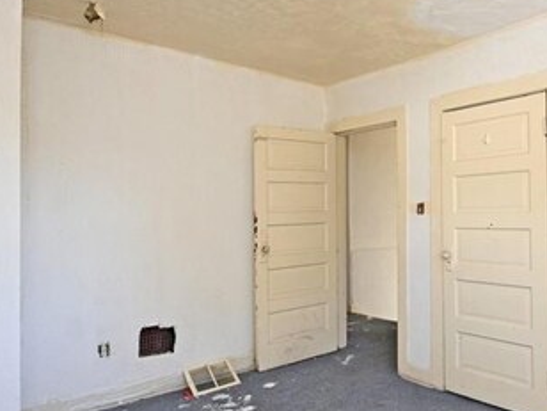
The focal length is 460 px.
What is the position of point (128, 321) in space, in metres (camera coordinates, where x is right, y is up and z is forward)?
(-0.96, -0.81, 3.44)

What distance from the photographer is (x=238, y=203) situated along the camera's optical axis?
3907 mm

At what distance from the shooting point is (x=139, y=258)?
3.49 meters

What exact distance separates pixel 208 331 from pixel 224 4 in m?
2.36

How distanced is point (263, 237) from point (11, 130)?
191 cm

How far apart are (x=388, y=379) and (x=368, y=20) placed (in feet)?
8.52

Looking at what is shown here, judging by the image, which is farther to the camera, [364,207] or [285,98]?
[364,207]

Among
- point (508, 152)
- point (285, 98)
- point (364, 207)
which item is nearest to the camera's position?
point (508, 152)

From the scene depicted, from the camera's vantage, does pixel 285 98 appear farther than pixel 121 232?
Yes

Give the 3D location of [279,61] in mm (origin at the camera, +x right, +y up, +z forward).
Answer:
(86, 1130, 3684)

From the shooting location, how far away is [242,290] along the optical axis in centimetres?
390

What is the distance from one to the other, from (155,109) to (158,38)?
49 centimetres

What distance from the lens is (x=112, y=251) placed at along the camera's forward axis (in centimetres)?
340

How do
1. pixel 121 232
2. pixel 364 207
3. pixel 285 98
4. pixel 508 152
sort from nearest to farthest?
1. pixel 508 152
2. pixel 121 232
3. pixel 285 98
4. pixel 364 207

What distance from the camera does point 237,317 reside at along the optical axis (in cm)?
386

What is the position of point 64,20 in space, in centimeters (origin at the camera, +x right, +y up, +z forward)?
(-125, 115, 319)

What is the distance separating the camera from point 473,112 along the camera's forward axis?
2972 millimetres

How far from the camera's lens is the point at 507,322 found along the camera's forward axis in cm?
274

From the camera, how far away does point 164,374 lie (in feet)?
11.6

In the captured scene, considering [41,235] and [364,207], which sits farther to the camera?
[364,207]

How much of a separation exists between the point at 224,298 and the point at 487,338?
6.69ft

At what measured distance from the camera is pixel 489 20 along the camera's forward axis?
267 centimetres

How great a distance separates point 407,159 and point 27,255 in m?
2.64
